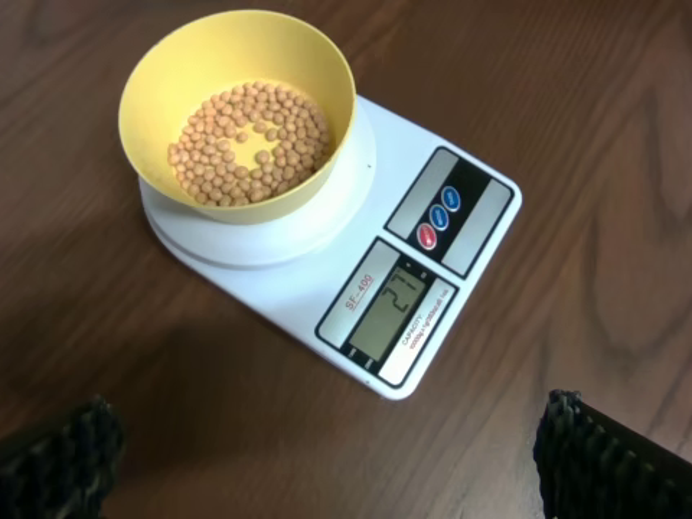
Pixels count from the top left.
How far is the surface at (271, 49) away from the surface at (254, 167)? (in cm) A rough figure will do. Estimated: 7 cm.
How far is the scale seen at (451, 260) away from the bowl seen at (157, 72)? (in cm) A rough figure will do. Estimated: 19 cm.
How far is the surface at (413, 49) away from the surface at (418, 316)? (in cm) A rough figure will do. Estimated: 21 cm.
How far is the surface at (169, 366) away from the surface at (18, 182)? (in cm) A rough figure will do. Estimated: 17 cm.
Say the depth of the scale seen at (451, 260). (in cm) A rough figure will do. Around 27 cm.
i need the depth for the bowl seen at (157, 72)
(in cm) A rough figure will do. 25 cm, roughly.
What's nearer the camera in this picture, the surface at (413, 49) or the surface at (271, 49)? The closer one is the surface at (271, 49).
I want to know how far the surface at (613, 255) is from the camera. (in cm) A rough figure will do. About 29 cm.
